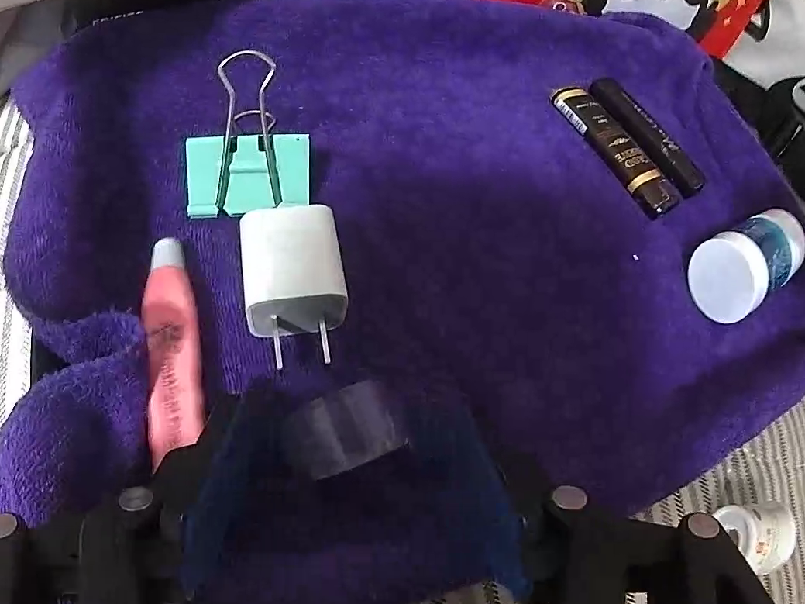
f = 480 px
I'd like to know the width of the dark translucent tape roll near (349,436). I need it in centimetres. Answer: Around 1.9 cm, I'd say.
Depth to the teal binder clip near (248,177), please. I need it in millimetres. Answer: 149 mm.
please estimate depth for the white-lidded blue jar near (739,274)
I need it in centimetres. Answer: Maybe 13.9 cm.
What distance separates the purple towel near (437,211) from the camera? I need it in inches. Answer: 6.6 in or so.
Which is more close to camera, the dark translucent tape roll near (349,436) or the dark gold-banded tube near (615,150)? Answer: Closer: the dark translucent tape roll
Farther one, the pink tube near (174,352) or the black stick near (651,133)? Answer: The black stick is deeper.
